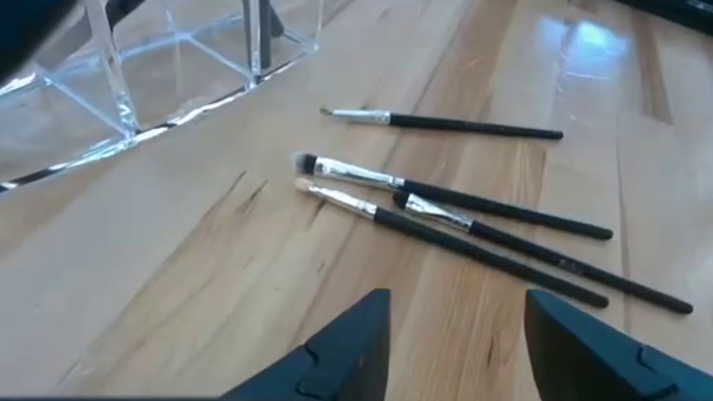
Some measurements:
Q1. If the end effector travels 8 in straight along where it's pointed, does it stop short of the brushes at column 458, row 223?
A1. No.

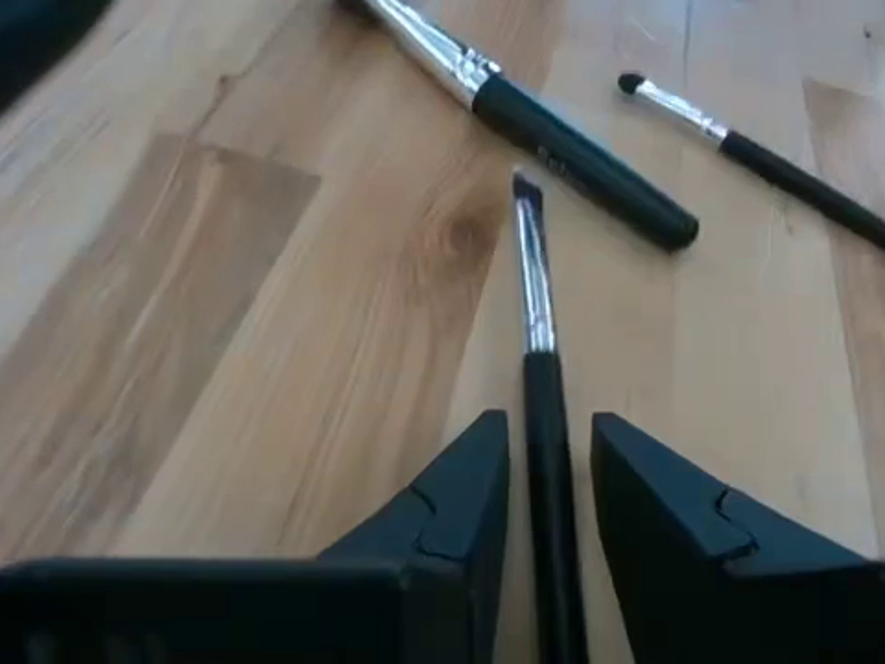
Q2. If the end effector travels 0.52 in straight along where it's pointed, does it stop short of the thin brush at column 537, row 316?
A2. Yes.

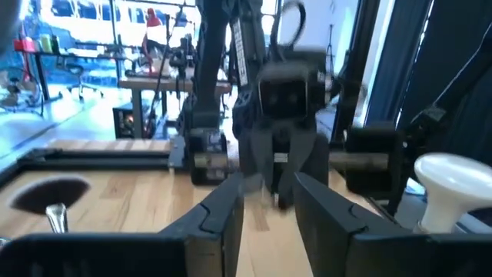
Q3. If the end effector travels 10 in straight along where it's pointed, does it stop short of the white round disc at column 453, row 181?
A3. No.

